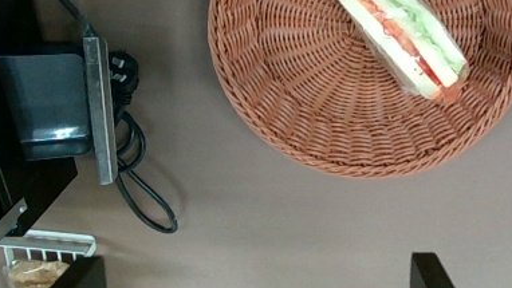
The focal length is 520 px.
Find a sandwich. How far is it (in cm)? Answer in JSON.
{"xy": [417, 46], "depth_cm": 41.2}
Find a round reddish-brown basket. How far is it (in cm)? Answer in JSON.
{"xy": [300, 75], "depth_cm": 52.9}
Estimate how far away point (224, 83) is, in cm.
49.2
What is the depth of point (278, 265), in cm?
64.9
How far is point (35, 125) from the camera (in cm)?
49.9
